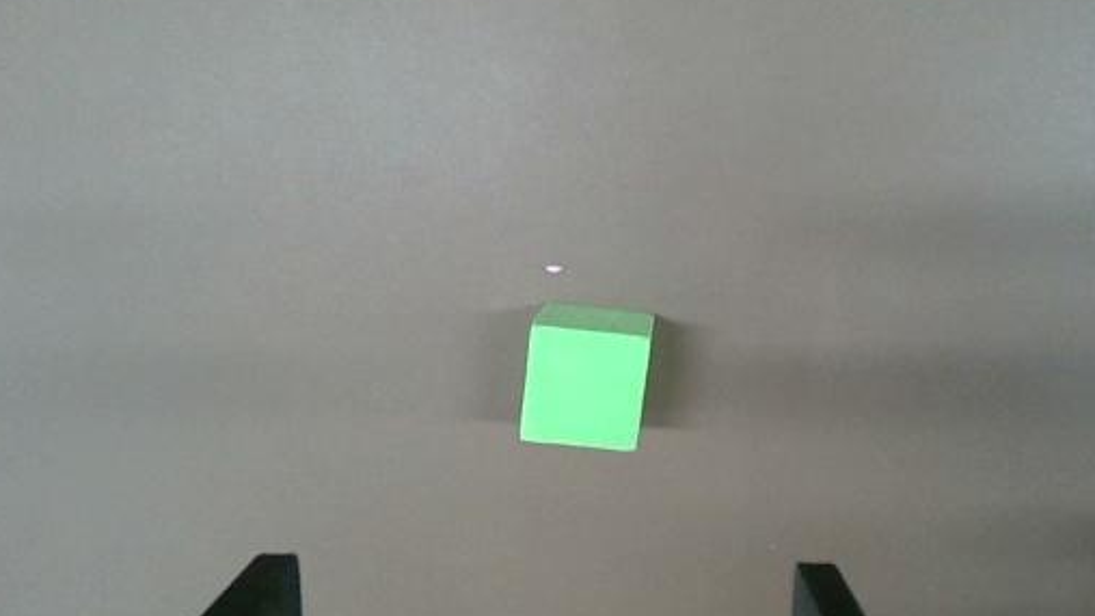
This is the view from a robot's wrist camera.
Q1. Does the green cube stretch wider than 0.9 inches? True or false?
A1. True

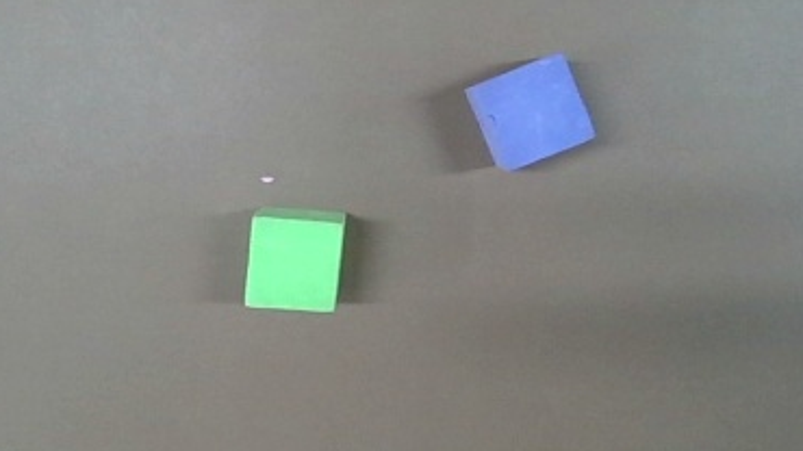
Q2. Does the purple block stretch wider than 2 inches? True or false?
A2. True

